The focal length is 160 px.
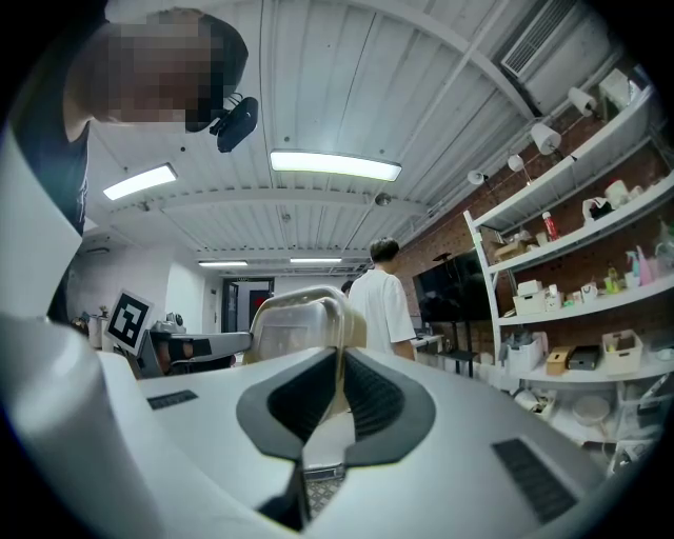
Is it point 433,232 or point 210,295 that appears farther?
point 210,295

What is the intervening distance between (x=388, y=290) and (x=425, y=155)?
1779 millimetres

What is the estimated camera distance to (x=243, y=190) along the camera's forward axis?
1.747 meters

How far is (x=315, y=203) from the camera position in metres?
1.968

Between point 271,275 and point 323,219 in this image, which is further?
point 271,275

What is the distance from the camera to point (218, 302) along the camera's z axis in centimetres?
421.6

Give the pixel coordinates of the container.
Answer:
(294,321)

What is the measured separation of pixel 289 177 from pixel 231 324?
4.752 meters

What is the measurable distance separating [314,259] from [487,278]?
2.979m

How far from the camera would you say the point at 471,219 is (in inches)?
44.25

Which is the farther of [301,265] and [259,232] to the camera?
[301,265]

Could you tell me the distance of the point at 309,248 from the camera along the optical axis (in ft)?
12.343

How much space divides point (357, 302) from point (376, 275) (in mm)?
203

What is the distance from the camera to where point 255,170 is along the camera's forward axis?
1523mm

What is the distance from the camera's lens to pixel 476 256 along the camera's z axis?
4.116ft

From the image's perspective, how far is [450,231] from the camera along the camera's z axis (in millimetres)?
1964

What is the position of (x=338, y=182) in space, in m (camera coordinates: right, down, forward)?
(-0.029, -1.141, 1.901)

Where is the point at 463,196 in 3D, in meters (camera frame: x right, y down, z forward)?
(1.605, -0.970, 1.653)
